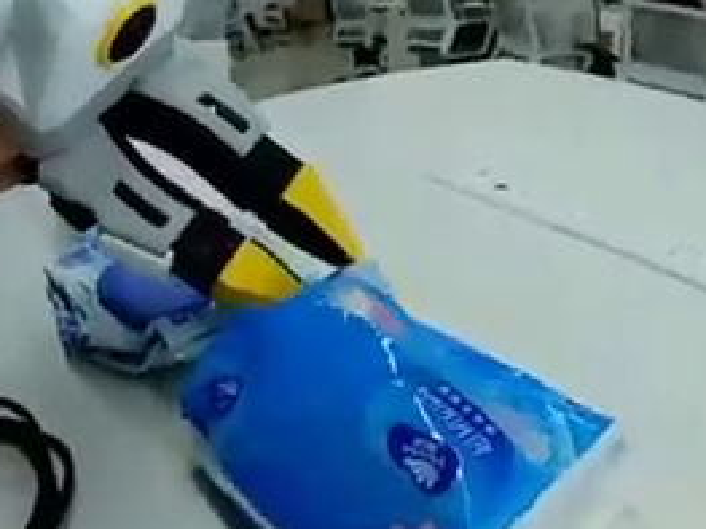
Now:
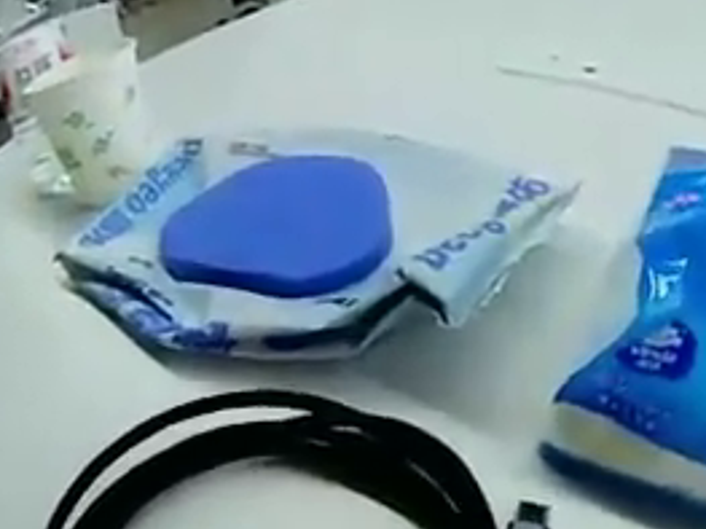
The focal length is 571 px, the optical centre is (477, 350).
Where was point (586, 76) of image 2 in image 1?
[494, 192]
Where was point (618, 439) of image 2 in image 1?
[207, 453]
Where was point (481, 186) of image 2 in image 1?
hidden
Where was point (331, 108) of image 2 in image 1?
hidden
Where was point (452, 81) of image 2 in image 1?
[382, 186]
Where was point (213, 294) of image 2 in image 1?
[102, 317]
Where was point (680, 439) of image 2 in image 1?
[221, 459]
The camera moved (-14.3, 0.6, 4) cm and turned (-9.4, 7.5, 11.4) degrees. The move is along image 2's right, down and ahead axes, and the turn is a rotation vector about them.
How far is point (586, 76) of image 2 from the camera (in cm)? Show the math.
In image 1: (494, 192)
Lens distortion: too large to triangulate
Estimated depth ~ 35.3 cm
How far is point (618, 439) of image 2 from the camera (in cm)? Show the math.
In image 1: (207, 453)
Lens distortion: too large to triangulate
Estimated depth ~ 13.0 cm
